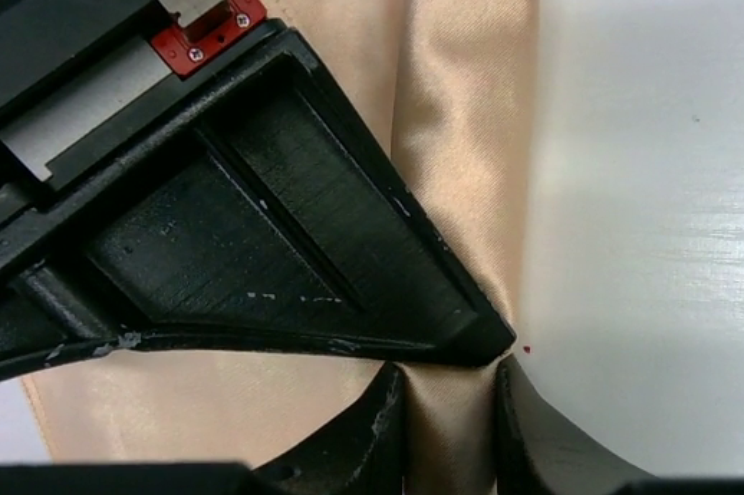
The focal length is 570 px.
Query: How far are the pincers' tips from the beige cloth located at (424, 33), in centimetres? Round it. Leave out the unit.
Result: 9
